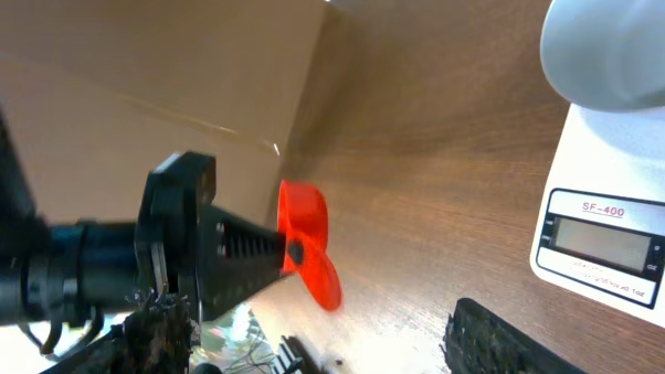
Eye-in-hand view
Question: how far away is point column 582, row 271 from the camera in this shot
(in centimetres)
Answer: 22.2 cm.

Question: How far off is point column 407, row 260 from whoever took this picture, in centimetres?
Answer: 39.5 cm.

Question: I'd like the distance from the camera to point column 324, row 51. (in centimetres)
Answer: 85.8 cm.

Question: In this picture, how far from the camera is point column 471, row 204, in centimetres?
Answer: 33.6 cm.

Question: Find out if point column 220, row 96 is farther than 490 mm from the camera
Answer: Yes.

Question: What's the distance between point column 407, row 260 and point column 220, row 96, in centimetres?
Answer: 65.7 cm.

